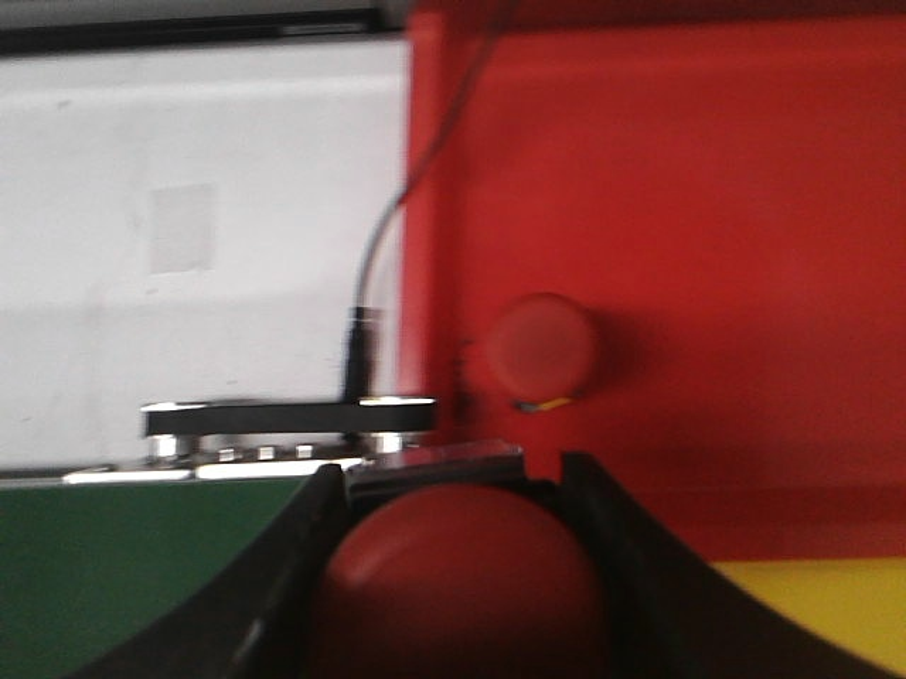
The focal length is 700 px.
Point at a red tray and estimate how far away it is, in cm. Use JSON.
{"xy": [736, 211], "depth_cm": 31.0}
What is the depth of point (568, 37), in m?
0.321
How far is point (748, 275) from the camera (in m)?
0.307
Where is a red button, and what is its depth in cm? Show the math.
Position in the image: (459, 580)
Edge pixels: (323, 581), (596, 581)
Size in pixels = 596 - 323 = 273 px
Real size ~ 3.4 cm
Distance from the camera = focal length * real size / size in pixels = 700 * 3.4 / 273 = 8.7 cm
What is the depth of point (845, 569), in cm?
29.0
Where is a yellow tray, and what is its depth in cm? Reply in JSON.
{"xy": [828, 608], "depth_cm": 29.0}
